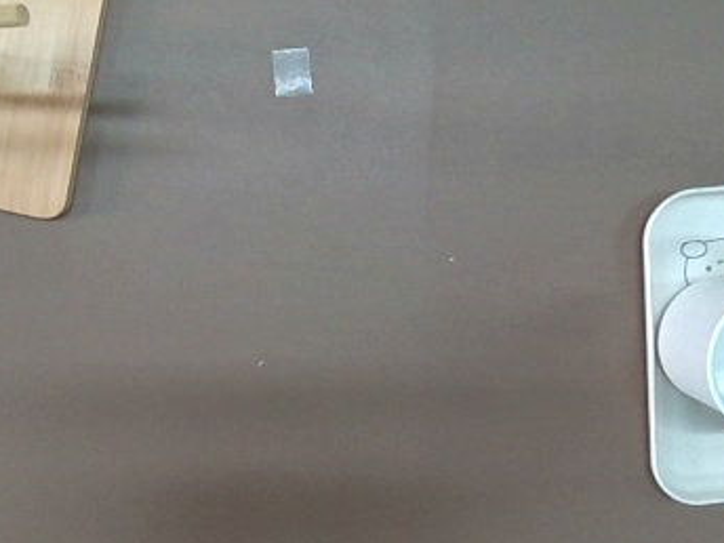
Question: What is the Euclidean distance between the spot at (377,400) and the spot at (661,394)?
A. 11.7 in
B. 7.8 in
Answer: B

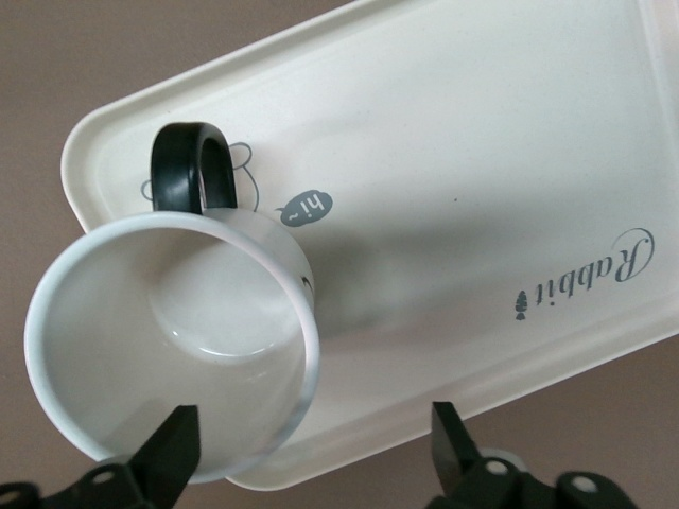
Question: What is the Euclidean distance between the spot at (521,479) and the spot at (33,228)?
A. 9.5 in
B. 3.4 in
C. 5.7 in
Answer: A

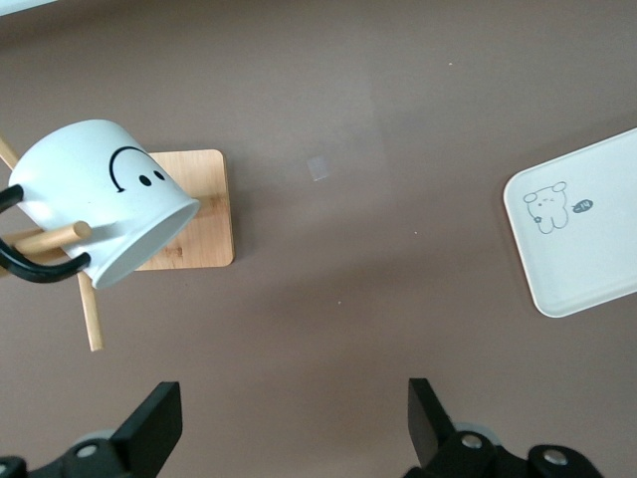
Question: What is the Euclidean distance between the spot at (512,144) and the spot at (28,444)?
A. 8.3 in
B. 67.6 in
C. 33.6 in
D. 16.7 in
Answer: C

